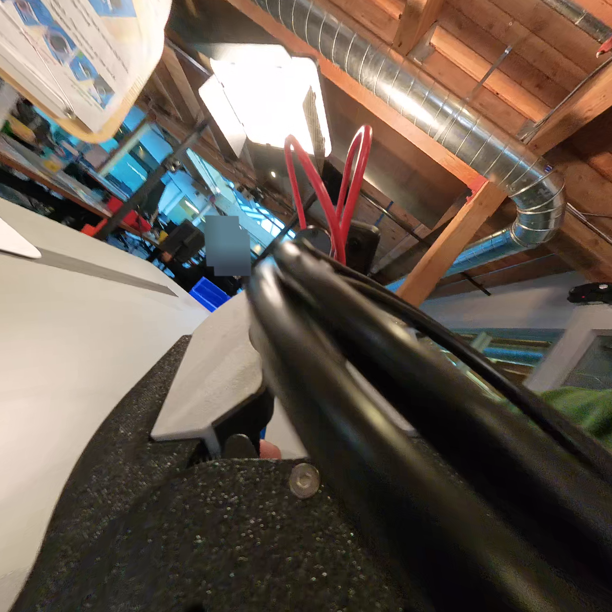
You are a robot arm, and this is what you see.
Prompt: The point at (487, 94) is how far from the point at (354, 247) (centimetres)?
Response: They're about 280.8 centimetres apart.

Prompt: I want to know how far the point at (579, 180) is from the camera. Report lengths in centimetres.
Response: The point at (579, 180) sits about 199.0 centimetres away.

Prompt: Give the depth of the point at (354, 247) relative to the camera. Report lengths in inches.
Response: The camera is 10.7 inches from the point at (354, 247).

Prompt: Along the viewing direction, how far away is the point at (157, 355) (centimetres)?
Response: 31.4 centimetres.

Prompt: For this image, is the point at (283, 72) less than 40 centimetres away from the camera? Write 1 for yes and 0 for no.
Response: 0

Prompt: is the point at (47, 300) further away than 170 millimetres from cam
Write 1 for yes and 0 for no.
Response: 1

